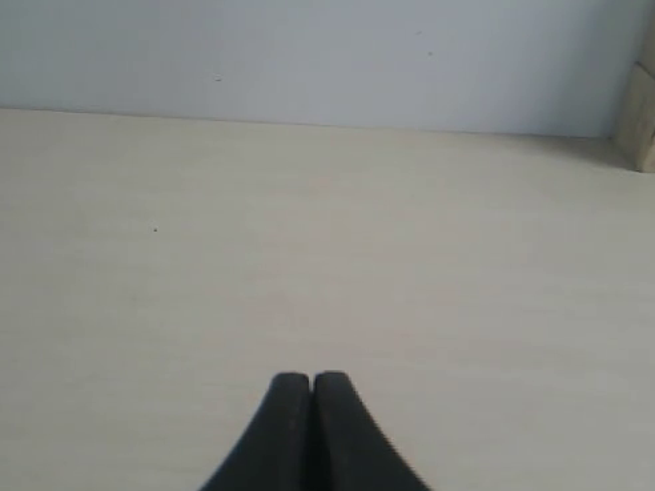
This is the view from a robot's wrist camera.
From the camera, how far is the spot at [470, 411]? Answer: I'd say 35.9 cm.
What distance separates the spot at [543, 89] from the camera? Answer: The spot at [543, 89] sits about 64.0 cm away.
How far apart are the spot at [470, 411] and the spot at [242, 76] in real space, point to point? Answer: I'd say 41.0 cm.
